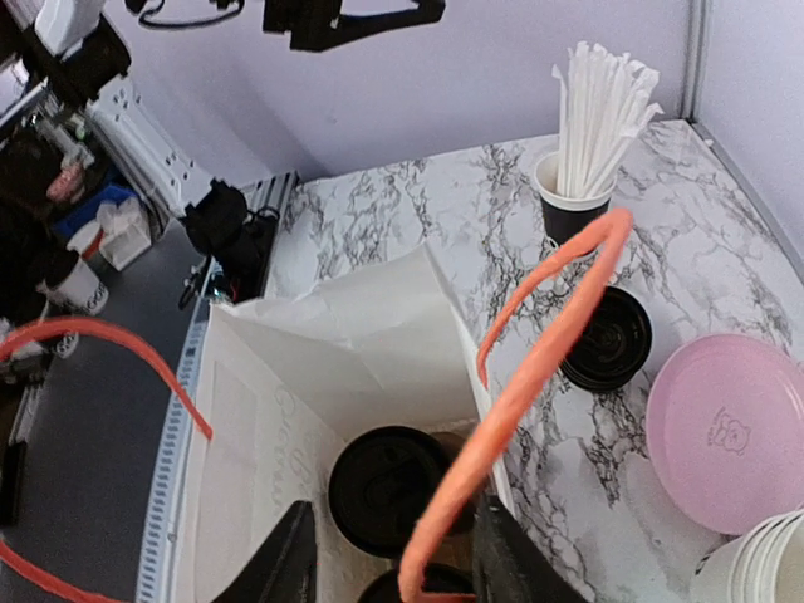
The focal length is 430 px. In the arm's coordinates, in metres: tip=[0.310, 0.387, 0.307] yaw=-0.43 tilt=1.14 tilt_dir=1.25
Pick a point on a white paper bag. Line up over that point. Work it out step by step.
White paper bag: pixel (336, 363)
Going straight down, the gripper lands at: (476, 566)
Gap right in the picture: about -0.054 m
Gap up in the picture: about 0.102 m
Picture right, in the arm's axes = (cos(yaw), sin(yaw)) = (cos(-0.43), sin(-0.43)) = (0.909, -0.417)
Picture up, in the arm's axes = (-sin(yaw), cos(yaw)) = (0.417, 0.909)
Move = gap right * picture right + gap up * picture up = -0.054 * (0.909, -0.417) + 0.102 * (0.417, 0.909) = (-0.007, 0.115) m
New position = tip + move = (0.310, 0.387) + (-0.007, 0.115) = (0.303, 0.502) m
Length of the move = sqrt((-0.007)^2 + 0.115^2) = 0.115 m
Lined up before moving (within 0.02 m)? 0.115 >= 0.02, so no
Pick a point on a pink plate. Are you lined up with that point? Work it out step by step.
Pink plate: pixel (724, 427)
Going straight down, the gripper lands at: (476, 566)
Gap right in the picture: about 0.253 m
Gap up in the picture: about 0.077 m
Picture right, in the arm's axes = (cos(yaw), sin(yaw)) = (cos(-0.43), sin(-0.43)) = (0.909, -0.417)
Picture up, in the arm's axes = (-sin(yaw), cos(yaw)) = (0.417, 0.909)
Move = gap right * picture right + gap up * picture up = 0.253 * (0.909, -0.417) + 0.077 * (0.417, 0.909) = (0.262, -0.036) m
New position = tip + move = (0.310, 0.387) + (0.262, -0.036) = (0.572, 0.351) m
Length of the move = sqrt(0.262^2 + (-0.036)^2) = 0.264 m
Lined up (within 0.02 m)? 0.264 >= 0.02, so no
